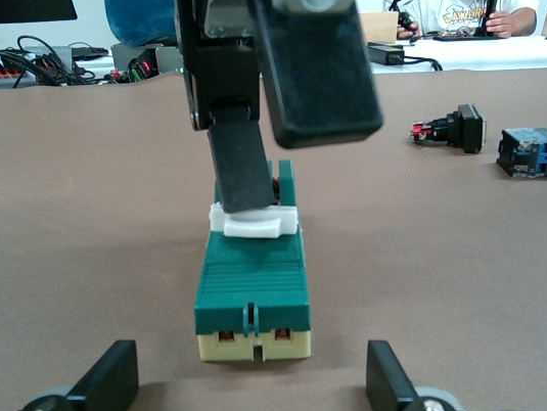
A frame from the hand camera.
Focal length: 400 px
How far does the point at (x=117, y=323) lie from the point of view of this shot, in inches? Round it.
7 inches from the camera.
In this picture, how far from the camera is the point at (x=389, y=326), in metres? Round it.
About 0.17 metres.
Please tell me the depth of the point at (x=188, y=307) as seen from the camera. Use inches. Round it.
7 inches, roughly.
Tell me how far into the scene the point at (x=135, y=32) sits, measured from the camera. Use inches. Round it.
32 inches, roughly.
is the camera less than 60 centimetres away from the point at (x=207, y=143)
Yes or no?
yes
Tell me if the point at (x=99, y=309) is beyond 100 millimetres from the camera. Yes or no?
yes
